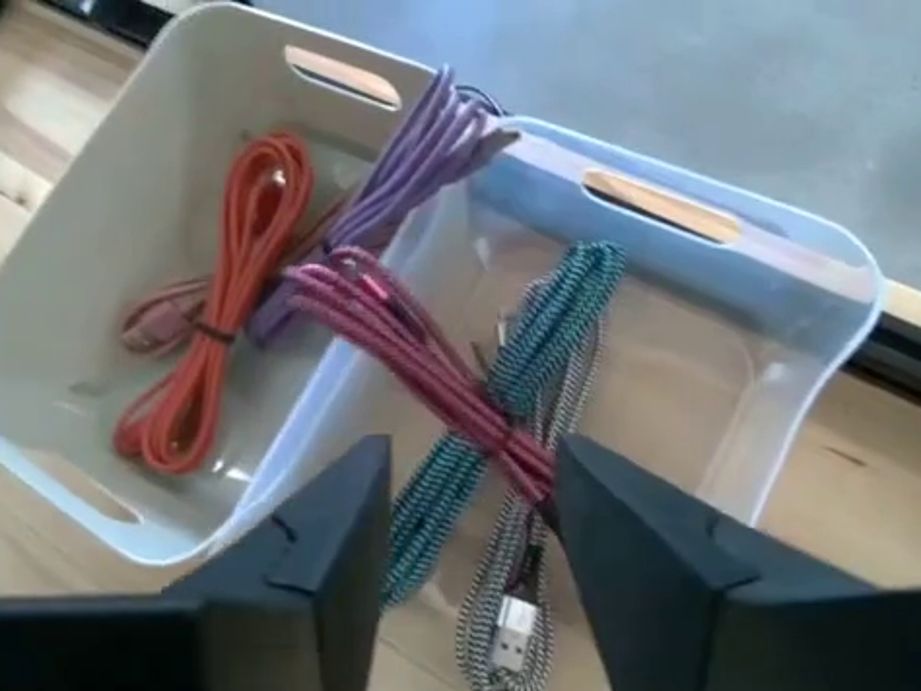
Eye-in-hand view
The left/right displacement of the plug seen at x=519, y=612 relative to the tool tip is 2.3 centimetres to the right.
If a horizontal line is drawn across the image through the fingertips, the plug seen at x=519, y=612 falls below it.
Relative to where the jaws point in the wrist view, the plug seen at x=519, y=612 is 10.6 centimetres down.
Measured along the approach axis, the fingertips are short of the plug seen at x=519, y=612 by 7.5 centimetres.
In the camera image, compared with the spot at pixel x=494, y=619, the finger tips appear higher.
